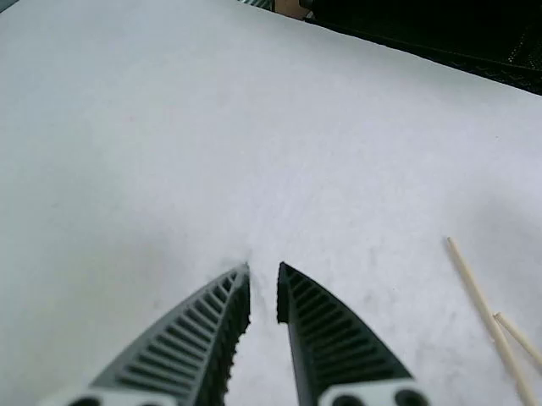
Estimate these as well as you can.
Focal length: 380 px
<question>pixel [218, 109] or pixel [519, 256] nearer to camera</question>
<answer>pixel [519, 256]</answer>
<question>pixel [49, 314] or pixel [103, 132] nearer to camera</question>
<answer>pixel [49, 314]</answer>
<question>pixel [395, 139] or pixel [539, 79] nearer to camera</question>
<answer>pixel [395, 139]</answer>
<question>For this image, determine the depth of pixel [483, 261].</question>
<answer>about 260 millimetres</answer>
